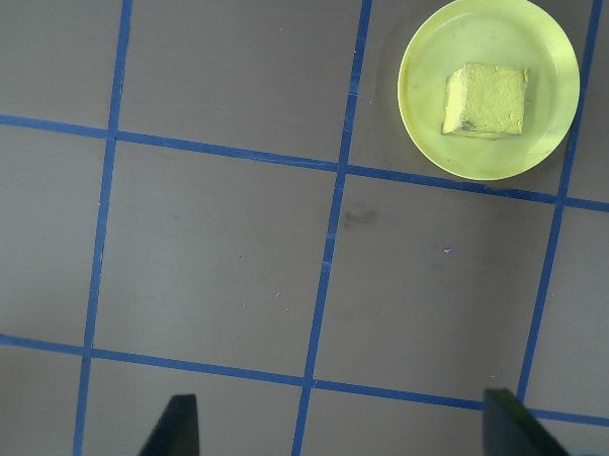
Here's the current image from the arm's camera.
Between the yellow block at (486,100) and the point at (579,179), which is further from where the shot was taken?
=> I'd go with the point at (579,179).
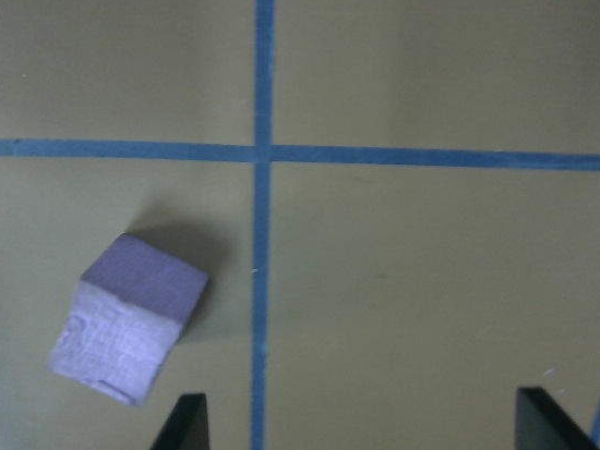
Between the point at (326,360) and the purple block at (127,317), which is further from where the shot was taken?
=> I'd go with the point at (326,360).
